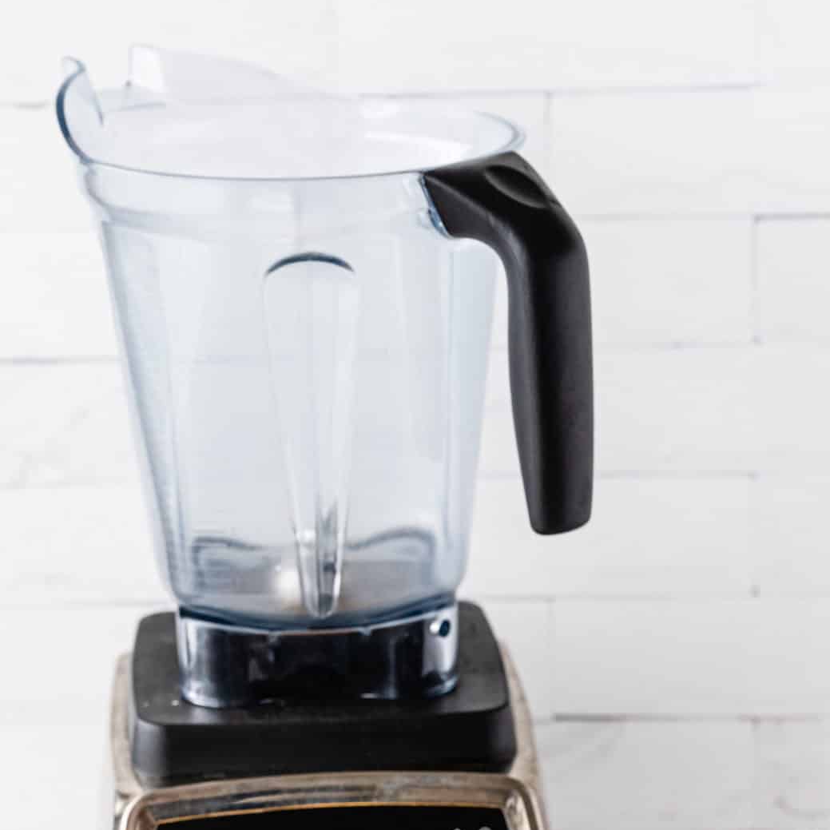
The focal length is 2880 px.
Judging by the image, how wide do you think the blender pitcher seen at (327, 357) is? 18.1 centimeters
